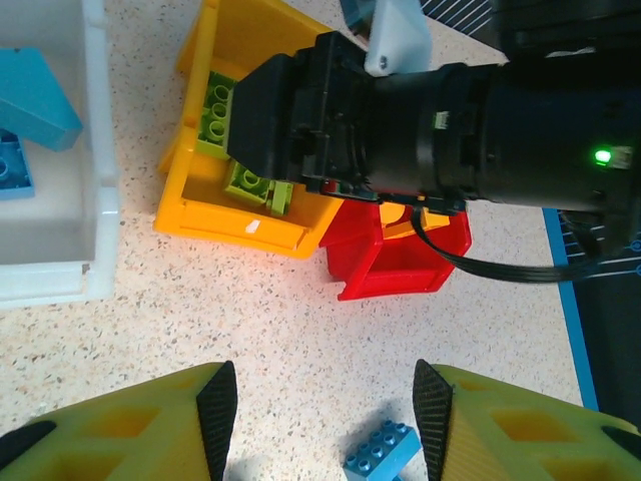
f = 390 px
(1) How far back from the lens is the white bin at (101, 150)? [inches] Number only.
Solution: 7.8
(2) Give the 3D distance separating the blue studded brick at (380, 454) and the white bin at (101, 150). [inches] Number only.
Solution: 11.7
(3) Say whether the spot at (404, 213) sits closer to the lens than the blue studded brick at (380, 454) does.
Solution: no
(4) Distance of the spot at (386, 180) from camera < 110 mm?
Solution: no
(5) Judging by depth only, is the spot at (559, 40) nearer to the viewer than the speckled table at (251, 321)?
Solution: yes
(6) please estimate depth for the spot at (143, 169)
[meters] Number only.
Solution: 0.285
